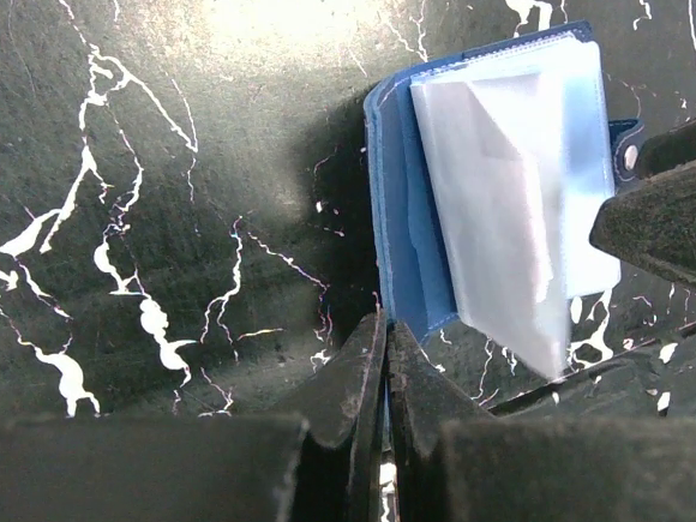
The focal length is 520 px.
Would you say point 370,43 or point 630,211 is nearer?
point 630,211

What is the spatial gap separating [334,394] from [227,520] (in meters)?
0.061

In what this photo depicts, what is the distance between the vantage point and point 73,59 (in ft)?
0.537

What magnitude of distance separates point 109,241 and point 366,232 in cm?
8.9

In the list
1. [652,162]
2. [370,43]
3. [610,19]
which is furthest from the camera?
[610,19]

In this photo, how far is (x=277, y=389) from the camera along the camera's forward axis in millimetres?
208

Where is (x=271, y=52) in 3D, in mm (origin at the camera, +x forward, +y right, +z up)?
(177, -25, 70)

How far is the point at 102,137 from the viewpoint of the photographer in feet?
0.560

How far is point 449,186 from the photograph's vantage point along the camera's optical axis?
0.177 meters

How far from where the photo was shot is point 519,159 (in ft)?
0.536

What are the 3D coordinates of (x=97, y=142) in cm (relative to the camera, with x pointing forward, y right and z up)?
(17.1, -7.8, 3.7)

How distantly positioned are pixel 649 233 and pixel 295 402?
86 millimetres

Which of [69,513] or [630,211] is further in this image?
[630,211]

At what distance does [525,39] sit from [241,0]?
97mm

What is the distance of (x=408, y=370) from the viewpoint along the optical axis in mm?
102

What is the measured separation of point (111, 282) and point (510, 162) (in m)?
0.139

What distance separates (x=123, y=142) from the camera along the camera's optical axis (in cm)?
17.3

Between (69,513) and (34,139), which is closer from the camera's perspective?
(69,513)

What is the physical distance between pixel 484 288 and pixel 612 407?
0.143m

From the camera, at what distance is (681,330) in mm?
263

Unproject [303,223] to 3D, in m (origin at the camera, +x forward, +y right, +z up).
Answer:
(0.194, -0.016, 0.014)

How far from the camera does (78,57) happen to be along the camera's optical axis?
0.164 meters

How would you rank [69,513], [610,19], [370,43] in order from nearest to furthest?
1. [69,513]
2. [370,43]
3. [610,19]
